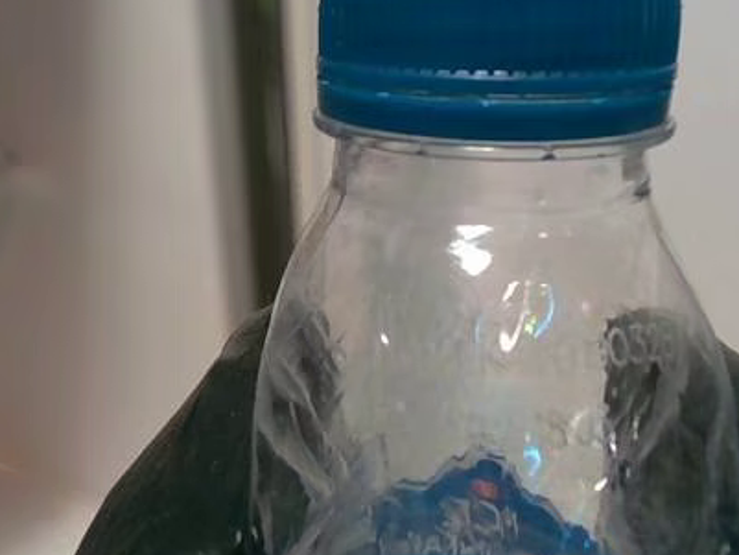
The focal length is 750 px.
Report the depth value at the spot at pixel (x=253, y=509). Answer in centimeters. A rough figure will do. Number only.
7
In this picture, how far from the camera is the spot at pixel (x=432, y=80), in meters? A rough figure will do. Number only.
0.06
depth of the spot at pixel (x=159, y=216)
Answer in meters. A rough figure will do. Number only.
0.28
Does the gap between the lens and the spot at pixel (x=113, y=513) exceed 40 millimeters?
Yep
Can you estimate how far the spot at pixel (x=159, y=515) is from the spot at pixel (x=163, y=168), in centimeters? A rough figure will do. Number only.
23
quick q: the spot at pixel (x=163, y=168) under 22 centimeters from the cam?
Nope
